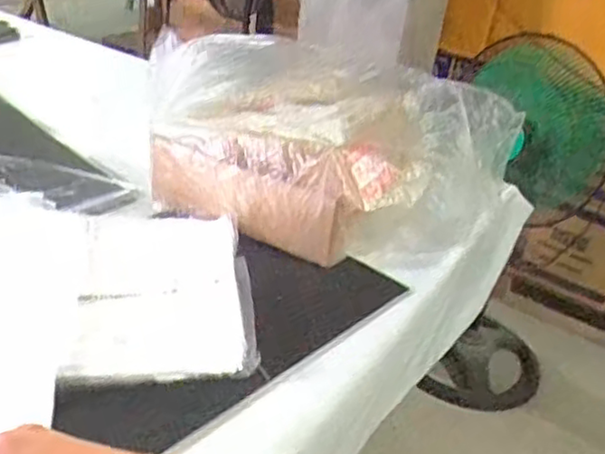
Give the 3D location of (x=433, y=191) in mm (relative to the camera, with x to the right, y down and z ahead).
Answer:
(123, -34, 661)

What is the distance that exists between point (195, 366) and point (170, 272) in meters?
0.11

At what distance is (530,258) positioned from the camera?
1.83m

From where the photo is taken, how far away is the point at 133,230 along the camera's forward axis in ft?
2.14

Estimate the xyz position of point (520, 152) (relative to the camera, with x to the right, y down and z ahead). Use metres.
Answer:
(0.444, -0.152, 1.441)

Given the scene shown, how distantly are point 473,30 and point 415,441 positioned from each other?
38.11 inches

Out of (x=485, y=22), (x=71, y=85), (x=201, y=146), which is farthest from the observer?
(x=485, y=22)

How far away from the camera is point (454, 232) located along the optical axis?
2.276 feet

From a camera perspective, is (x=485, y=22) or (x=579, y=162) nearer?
(x=579, y=162)

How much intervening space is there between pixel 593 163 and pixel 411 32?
17.76 inches

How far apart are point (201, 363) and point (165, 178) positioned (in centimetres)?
24.2

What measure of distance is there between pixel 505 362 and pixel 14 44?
1.38 meters

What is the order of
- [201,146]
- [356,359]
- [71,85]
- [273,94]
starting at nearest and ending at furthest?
1. [356,359]
2. [201,146]
3. [273,94]
4. [71,85]

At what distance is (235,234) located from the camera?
65.1 cm

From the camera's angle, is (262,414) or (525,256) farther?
(525,256)

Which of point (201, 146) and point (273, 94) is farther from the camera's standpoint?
point (273, 94)

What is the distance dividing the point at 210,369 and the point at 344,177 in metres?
0.21

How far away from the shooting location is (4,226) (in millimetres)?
618

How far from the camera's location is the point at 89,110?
99.4cm

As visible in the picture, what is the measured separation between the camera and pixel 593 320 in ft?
6.27

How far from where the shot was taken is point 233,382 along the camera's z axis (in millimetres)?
515

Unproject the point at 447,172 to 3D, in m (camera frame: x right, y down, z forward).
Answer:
(0.136, -0.052, 0.662)

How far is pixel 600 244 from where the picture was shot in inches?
64.48
